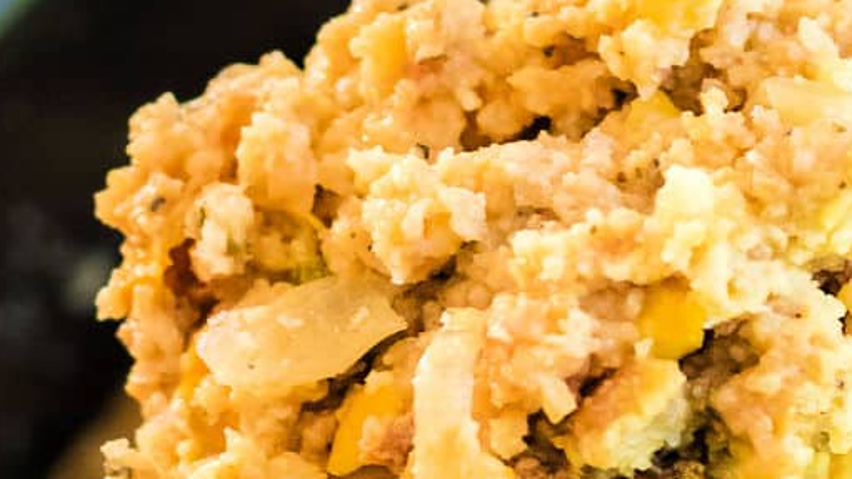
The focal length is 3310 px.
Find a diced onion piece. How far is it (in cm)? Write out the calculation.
Pixel: (297, 334)
Edges: (202, 363), (394, 306)
Size in pixels = √((394 - 202)² + (363 - 306)²) = 200 px
Real size ≈ 1.4 cm
Distance = focal length · real size / size in pixels = 3310 · 1.4 / 200 = 23.2 cm
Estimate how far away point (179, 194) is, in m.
0.240
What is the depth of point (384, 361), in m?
0.232
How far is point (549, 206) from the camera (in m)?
0.229
